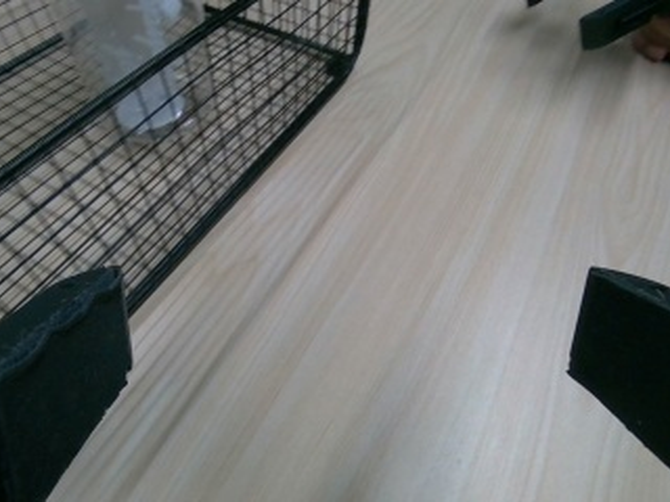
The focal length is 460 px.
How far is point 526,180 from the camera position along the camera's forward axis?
0.947 ft

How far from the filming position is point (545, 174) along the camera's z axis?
0.961ft

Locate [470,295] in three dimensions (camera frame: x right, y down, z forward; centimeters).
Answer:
(6.9, 2.3, 23.8)

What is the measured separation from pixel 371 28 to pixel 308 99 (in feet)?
0.38

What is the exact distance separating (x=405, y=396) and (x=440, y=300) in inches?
2.16

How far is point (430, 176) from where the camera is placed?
28.5 centimetres

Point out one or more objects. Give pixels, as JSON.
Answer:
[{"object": "cup", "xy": [132, 63]}, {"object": "basket wall", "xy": [24, 210]}]

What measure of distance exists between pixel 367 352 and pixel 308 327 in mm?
30

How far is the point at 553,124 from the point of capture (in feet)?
1.06

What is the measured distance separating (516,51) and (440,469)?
33.0 cm

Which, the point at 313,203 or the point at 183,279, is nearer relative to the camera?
the point at 183,279

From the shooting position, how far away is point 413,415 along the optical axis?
0.20 metres

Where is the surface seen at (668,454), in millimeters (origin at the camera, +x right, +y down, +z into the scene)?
(51, 32, 73)

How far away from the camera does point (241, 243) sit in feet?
0.81

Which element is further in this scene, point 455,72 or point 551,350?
point 455,72

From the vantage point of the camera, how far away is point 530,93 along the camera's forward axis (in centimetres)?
34.4

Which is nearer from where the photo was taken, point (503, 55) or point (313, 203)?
point (313, 203)

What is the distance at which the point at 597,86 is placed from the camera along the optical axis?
1.153 ft
